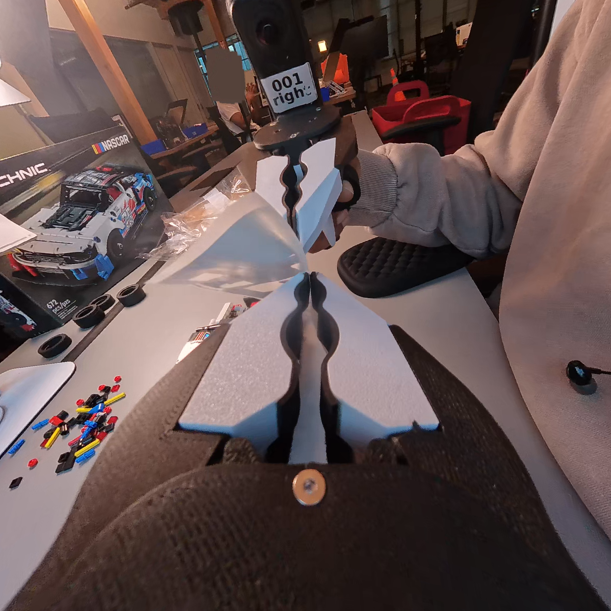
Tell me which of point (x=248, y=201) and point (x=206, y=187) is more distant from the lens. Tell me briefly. Farther: point (x=206, y=187)
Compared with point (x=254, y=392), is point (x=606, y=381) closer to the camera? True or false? false
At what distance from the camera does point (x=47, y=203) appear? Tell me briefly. About 503 mm from the camera.
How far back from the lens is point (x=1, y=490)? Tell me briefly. Depth: 288 mm.
